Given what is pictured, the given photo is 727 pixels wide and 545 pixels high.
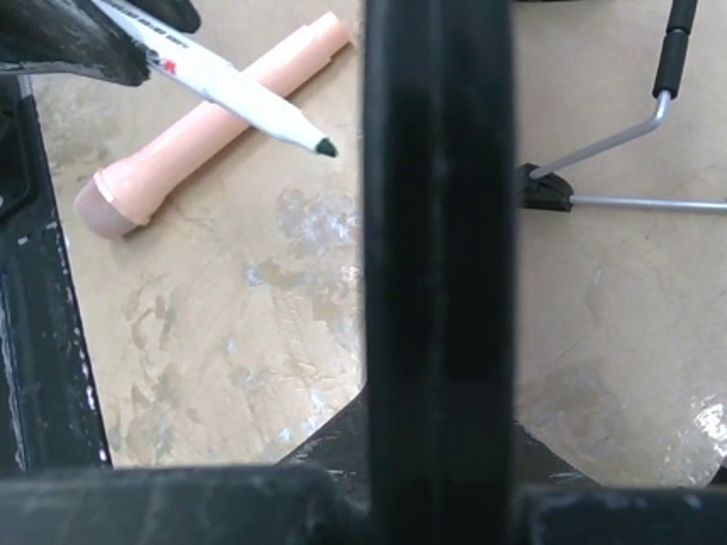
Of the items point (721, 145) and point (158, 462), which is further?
point (158, 462)

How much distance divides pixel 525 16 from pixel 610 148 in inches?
4.79

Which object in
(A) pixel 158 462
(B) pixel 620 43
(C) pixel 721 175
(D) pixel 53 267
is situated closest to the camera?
(C) pixel 721 175

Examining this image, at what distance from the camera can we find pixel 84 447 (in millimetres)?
472

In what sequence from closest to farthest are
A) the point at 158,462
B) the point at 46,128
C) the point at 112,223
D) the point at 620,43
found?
the point at 620,43, the point at 158,462, the point at 112,223, the point at 46,128

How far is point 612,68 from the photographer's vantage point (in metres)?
0.386

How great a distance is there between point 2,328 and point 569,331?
44.0 cm

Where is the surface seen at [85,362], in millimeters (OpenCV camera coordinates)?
(-198, 65, 503)

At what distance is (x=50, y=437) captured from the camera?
488 millimetres

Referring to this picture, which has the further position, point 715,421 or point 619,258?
point 619,258

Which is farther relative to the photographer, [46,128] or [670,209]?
[46,128]

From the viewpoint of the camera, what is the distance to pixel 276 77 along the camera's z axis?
1.578 ft

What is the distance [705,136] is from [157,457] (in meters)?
0.384

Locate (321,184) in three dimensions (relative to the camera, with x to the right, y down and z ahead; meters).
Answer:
(-0.027, -0.060, 0.460)

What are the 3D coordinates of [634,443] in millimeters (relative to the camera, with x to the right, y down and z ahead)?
(130, 83, 308)

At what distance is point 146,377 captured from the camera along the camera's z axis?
47.1 centimetres

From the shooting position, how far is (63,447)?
0.479 m

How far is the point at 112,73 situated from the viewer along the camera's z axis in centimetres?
16.0

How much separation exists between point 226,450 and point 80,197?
21.9 centimetres

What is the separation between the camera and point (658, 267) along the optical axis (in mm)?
331

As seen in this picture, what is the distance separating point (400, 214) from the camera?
0.156 feet

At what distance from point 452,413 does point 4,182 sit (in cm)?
65.5

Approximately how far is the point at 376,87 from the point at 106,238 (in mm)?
506
